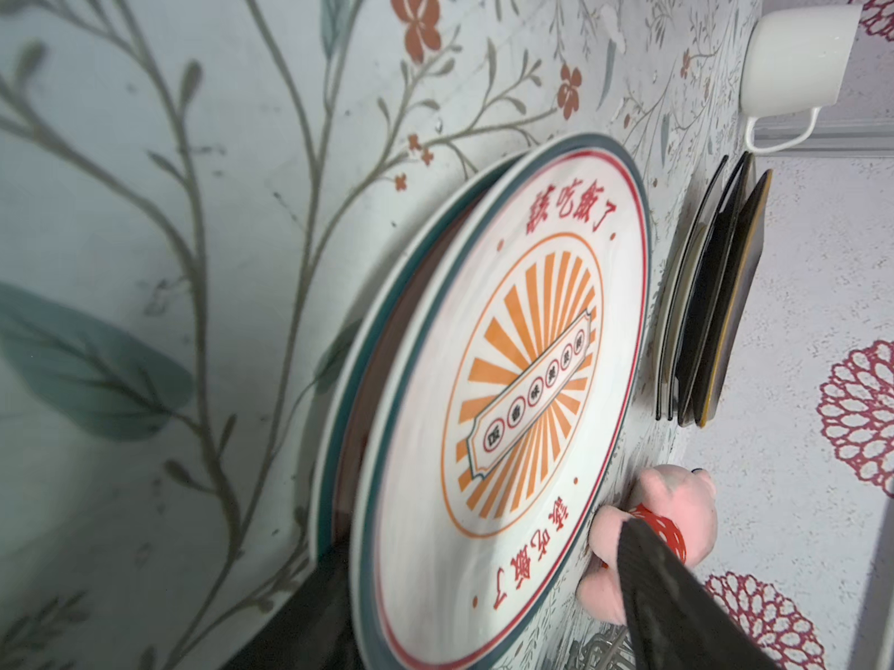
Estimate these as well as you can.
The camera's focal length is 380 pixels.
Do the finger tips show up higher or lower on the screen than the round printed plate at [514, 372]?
lower
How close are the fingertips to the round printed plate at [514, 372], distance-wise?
5.3 cm
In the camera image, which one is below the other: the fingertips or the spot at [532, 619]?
the spot at [532, 619]
